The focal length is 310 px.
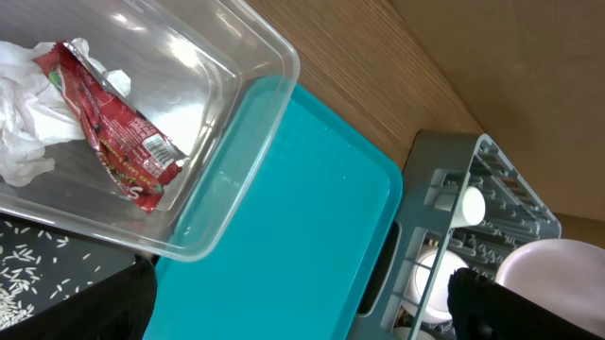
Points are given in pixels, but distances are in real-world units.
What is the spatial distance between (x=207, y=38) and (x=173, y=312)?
10.88 inches

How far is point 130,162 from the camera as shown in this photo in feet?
0.845

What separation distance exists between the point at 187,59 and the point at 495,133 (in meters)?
0.639

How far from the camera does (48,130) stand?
0.724 ft

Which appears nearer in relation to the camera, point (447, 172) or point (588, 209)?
point (447, 172)

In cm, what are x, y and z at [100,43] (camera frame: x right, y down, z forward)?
(-17.2, -10.8, 25.7)

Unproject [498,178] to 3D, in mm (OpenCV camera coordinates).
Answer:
(368, 13, 576)

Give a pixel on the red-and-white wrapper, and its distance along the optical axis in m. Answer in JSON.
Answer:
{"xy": [112, 142], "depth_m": 0.241}

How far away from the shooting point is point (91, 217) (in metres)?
0.263

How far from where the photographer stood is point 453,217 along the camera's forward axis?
16.85 inches

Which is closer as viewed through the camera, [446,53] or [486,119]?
[446,53]

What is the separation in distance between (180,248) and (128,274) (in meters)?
0.145

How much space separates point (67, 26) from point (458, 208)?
18.89 inches

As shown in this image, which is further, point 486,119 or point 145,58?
point 486,119

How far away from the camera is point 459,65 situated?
517mm

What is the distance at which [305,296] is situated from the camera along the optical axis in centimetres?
41.6

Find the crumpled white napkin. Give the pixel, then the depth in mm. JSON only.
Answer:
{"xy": [23, 112], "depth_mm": 208}

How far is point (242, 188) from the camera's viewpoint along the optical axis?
9.23 inches

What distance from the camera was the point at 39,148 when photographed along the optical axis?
0.720ft
